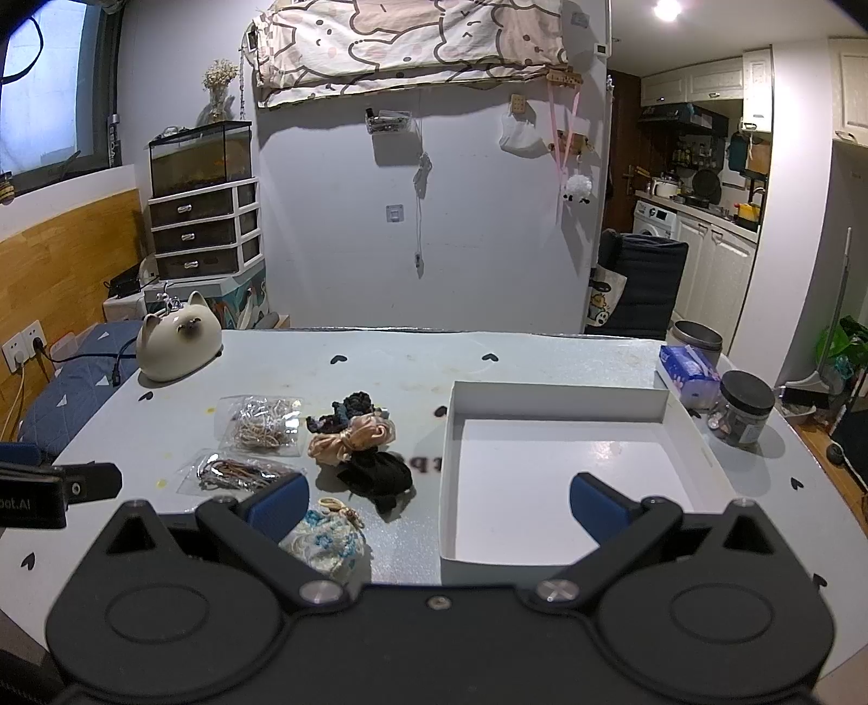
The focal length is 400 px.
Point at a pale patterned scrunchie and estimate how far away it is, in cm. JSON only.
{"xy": [366, 431], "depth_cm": 41.9}
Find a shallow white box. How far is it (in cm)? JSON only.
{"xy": [516, 449], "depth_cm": 49.0}
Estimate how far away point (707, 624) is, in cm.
4.1
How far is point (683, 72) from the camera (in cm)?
184.4
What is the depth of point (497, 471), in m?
0.459
